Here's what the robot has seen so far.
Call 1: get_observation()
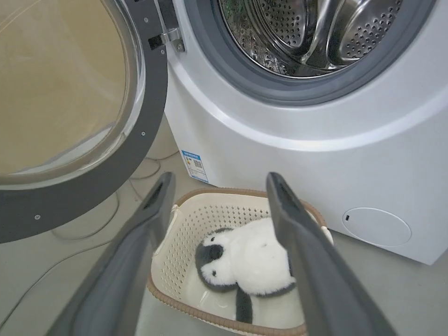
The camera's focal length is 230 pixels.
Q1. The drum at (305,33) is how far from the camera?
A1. approx. 64.4 cm

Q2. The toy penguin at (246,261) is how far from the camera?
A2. approx. 41.3 cm

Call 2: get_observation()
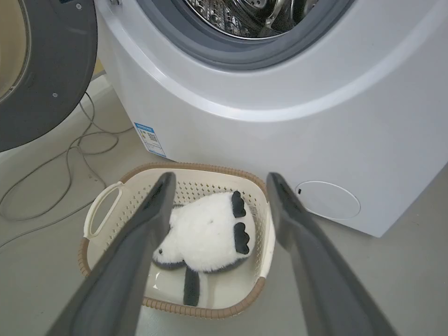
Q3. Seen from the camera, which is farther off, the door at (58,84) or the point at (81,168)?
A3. the point at (81,168)

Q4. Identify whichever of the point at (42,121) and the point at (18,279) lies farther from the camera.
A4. the point at (18,279)

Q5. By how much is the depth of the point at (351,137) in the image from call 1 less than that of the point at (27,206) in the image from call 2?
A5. 27.2 cm

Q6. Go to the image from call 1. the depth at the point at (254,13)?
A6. approx. 66.4 cm

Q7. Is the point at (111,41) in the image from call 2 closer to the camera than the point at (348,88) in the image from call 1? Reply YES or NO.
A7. NO

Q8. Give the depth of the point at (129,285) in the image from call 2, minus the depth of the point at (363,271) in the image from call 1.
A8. -40.8 cm

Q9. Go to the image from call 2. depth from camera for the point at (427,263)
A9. approx. 42.9 cm

